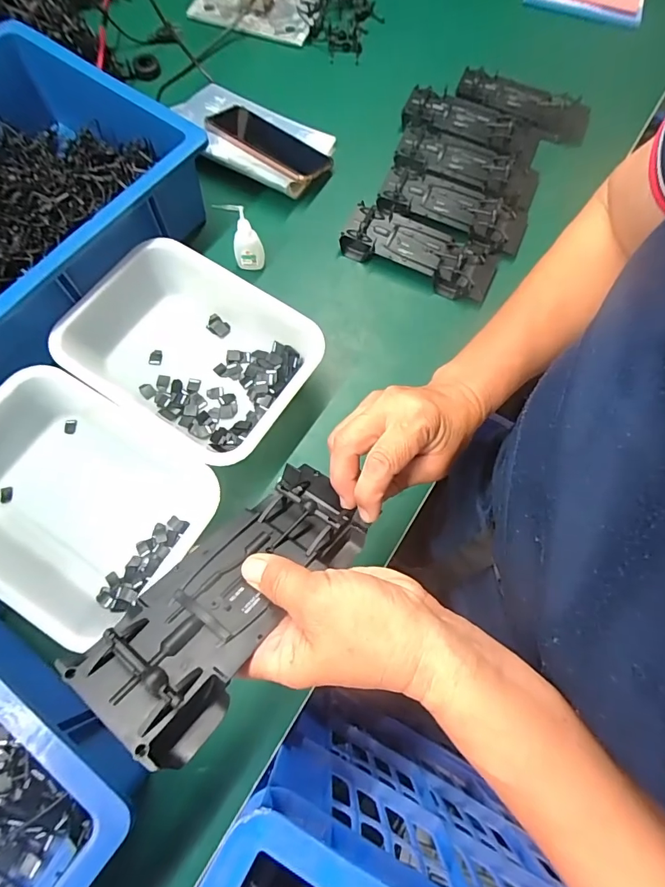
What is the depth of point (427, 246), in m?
0.55
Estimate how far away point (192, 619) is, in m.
0.25
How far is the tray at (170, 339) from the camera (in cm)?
48.9
